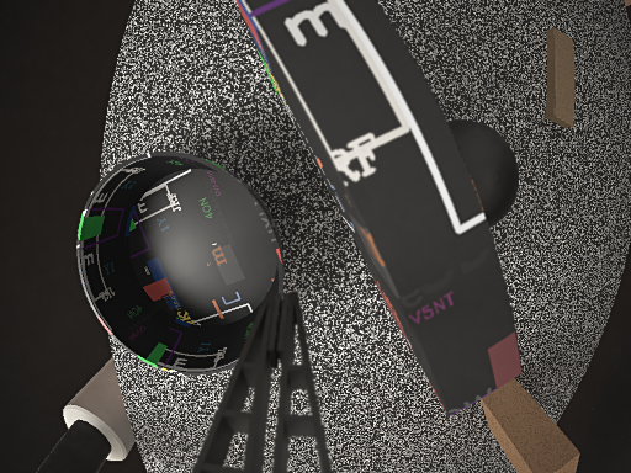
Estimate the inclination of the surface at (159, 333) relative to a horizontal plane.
82 degrees
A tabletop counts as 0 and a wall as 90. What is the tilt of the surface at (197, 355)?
85 degrees
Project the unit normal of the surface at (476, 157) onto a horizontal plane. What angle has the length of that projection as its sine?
24 degrees
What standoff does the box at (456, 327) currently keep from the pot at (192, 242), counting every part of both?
3.3 cm
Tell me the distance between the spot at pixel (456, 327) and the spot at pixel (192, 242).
17.0 cm
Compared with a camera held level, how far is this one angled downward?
79 degrees
